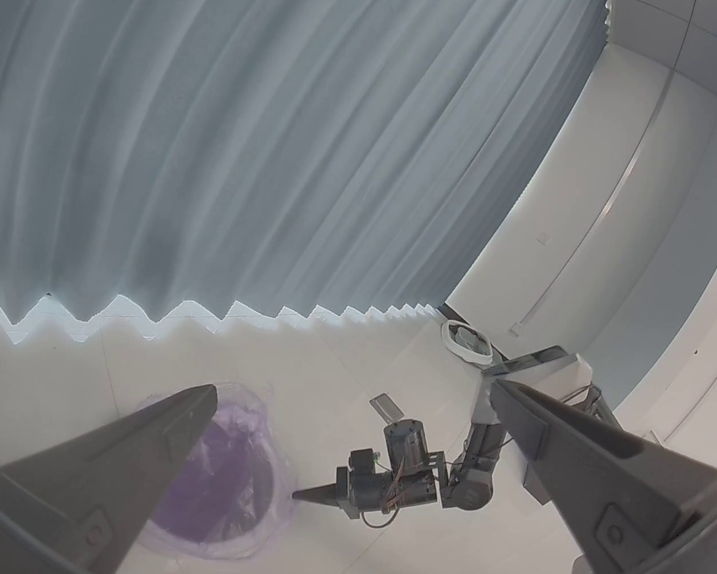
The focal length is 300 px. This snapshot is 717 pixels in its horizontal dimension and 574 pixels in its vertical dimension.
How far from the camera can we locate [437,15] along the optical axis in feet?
2.028

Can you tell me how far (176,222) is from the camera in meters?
0.616

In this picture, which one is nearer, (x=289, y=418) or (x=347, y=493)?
(x=347, y=493)

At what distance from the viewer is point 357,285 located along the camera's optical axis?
1360 mm

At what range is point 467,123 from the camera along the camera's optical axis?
3.468ft

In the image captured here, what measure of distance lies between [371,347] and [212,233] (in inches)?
35.21

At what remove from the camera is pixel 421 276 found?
1741 mm

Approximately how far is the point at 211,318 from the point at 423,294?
139.6 cm

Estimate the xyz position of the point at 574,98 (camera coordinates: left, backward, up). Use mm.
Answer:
(-1662, -1641, 1351)

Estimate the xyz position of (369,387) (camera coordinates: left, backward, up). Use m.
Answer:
(-0.042, -1.131, -0.387)

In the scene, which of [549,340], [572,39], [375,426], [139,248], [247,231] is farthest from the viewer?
[549,340]

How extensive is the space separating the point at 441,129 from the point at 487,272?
148.4 cm

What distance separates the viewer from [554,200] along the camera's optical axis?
6.291 ft

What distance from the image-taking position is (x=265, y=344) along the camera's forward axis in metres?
0.993

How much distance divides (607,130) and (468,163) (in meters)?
1.538

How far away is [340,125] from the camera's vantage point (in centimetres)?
70.9

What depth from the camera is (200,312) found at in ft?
3.005

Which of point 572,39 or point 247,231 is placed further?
point 572,39

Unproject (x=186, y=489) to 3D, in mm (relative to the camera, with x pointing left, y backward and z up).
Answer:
(244, -356, -305)

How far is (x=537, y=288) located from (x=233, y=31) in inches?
90.61

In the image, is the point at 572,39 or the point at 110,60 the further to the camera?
the point at 572,39

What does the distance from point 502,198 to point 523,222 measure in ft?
1.300

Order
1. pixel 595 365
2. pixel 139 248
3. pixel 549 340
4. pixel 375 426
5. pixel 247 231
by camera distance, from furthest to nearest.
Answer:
pixel 549 340 → pixel 595 365 → pixel 375 426 → pixel 247 231 → pixel 139 248
